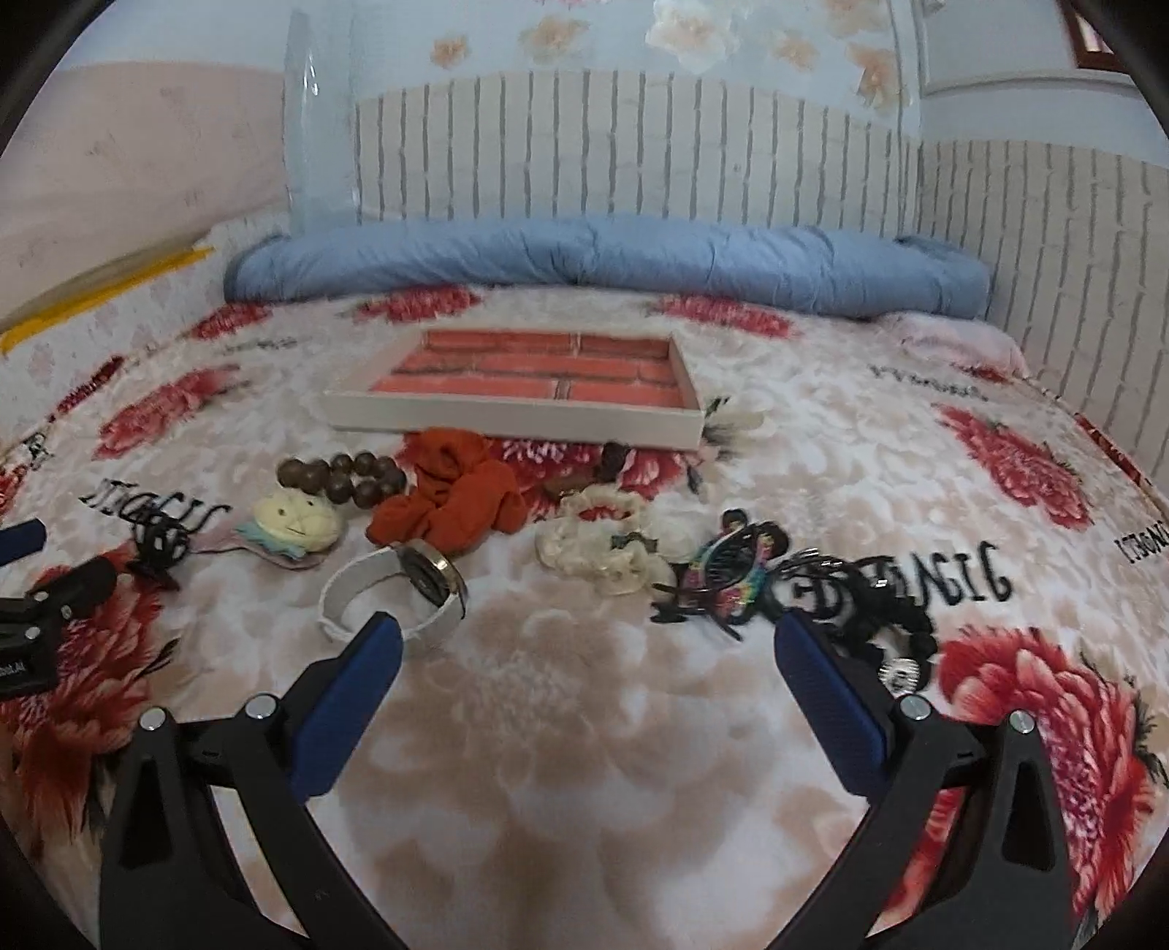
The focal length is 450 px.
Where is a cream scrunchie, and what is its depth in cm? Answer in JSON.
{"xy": [574, 546], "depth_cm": 25.7}
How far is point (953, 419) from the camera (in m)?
0.456
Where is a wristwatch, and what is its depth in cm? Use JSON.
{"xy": [436, 579], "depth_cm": 20.5}
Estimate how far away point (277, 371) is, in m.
0.494
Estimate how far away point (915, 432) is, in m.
0.404
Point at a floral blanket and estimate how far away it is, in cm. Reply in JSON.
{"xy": [586, 773], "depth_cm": 14.4}
